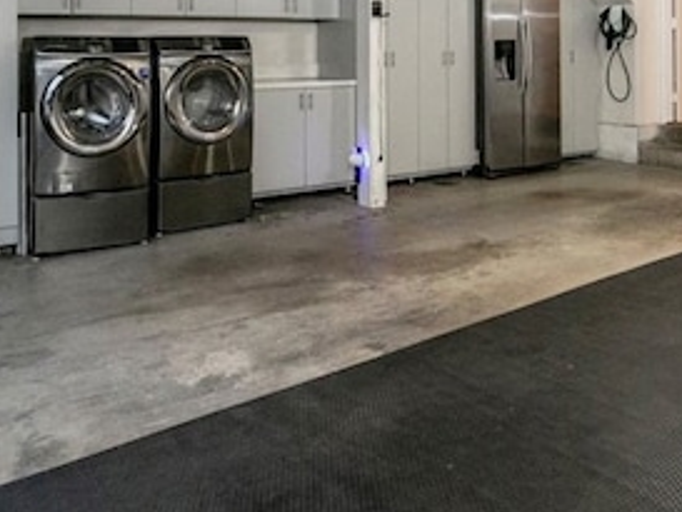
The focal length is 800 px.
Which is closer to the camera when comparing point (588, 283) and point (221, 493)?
point (221, 493)

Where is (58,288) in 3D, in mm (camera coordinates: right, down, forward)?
(-1499, 153, 4582)

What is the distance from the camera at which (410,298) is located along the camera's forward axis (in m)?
4.15

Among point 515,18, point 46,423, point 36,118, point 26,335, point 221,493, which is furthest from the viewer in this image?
point 515,18

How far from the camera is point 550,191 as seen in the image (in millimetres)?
6890

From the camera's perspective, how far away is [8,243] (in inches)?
212

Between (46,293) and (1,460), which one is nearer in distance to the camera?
(1,460)

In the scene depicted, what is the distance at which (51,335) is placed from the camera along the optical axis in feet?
12.6

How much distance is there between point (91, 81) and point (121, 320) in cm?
191

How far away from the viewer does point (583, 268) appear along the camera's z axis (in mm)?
4528

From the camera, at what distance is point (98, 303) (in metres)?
4.29

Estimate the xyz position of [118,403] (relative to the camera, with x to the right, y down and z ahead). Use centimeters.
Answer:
(-79, 52, 311)

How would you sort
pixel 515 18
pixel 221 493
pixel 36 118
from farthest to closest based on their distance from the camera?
pixel 515 18 → pixel 36 118 → pixel 221 493

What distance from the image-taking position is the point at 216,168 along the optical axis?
577cm

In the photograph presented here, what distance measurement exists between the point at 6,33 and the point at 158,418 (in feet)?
10.6

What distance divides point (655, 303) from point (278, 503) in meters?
2.33

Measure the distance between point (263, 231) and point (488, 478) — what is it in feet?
11.7

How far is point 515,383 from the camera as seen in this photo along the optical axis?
3.05 metres

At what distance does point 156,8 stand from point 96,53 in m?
1.05

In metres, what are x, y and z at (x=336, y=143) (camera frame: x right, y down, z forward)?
(-0.02, -0.97, 6.76)

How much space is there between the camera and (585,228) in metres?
5.47

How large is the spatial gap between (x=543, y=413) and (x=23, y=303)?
2.79 m

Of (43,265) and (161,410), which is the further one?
(43,265)
